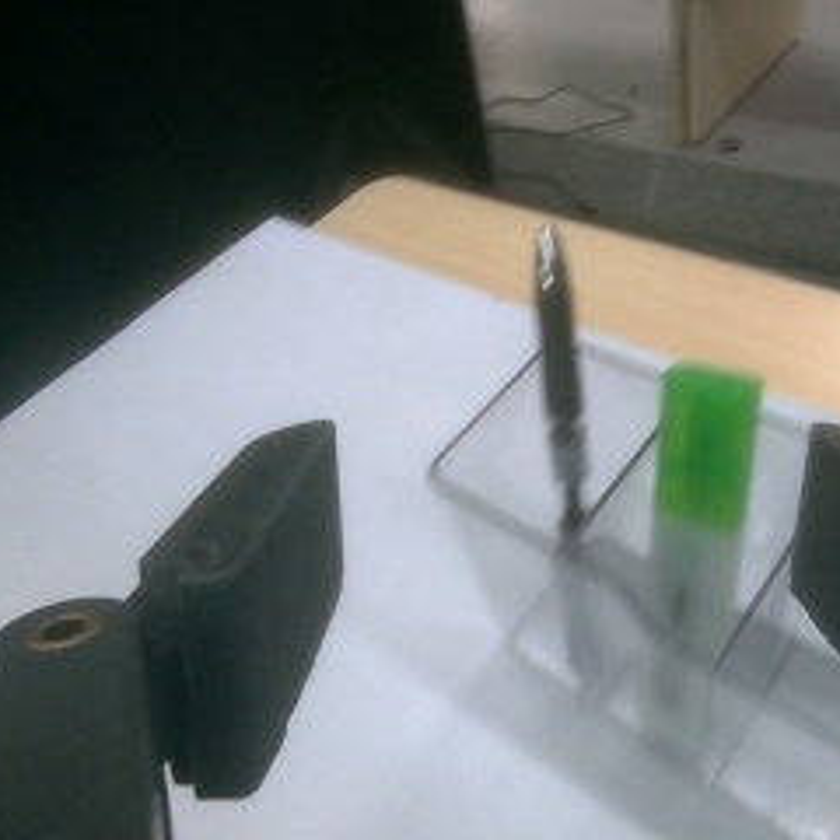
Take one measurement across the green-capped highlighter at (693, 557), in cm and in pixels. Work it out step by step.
True size ≈ 2.2 cm
Edge pixels: (654, 555), (737, 561)
Size in pixels = √((737 - 654)² + (561 - 555)²) = 83 px
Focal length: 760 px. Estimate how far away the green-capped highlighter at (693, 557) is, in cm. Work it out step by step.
Distance = focal length × true size / size in pixels = 760 × 2.2 / 83 = 20.1 cm
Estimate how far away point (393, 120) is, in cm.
139.3
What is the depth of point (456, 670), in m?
0.274
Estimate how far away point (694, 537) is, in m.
0.202
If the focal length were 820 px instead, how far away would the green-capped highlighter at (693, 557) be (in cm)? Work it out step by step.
Distance = focal length × true size / size in pixels = 820 × 2.2 / 83 = 21.7 cm
